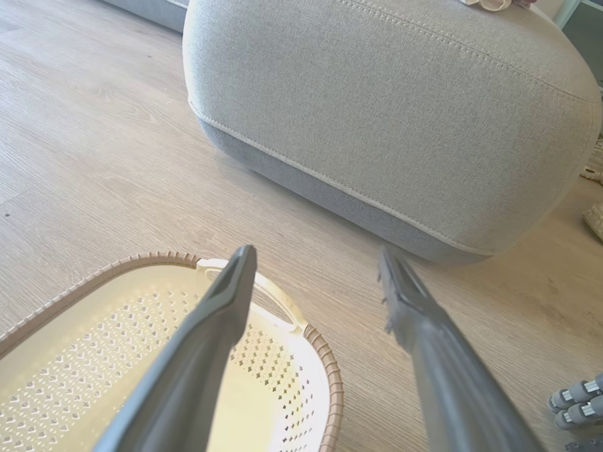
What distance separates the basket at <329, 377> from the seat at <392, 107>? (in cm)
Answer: 29.8 centimetres
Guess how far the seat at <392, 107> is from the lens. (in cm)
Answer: 35.6 centimetres
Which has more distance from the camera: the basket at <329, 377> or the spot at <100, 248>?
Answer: the spot at <100, 248>
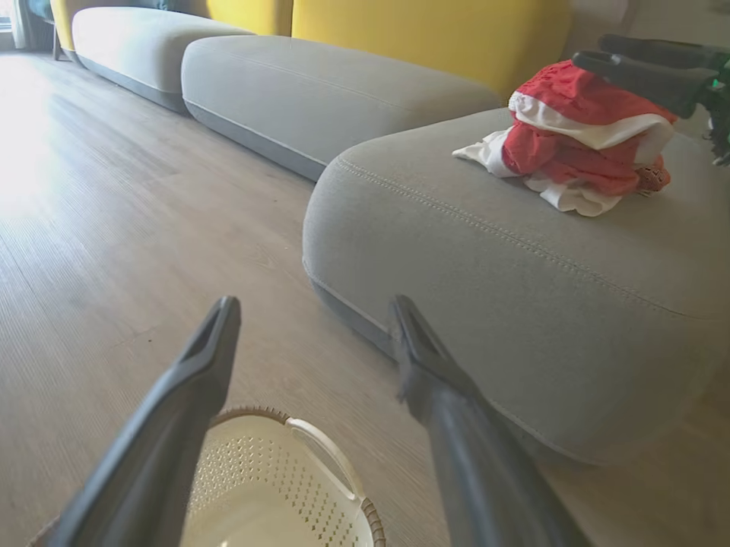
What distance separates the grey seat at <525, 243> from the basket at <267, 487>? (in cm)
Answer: 44.2 centimetres
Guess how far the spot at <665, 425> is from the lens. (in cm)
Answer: 44.5 centimetres
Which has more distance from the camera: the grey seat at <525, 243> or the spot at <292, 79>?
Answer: the spot at <292, 79>
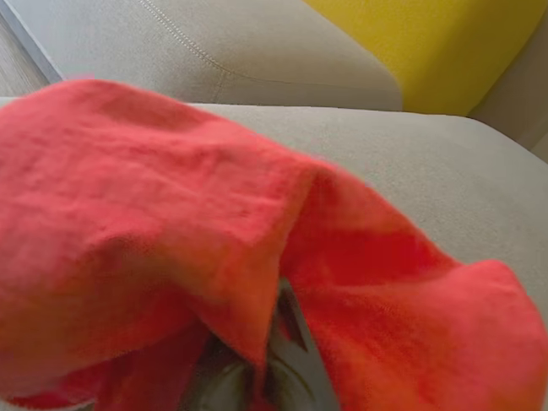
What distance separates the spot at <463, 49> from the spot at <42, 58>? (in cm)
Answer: 87.2 centimetres
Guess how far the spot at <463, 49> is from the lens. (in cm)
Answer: 86.2 centimetres
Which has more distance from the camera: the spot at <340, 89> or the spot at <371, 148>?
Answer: the spot at <340, 89>
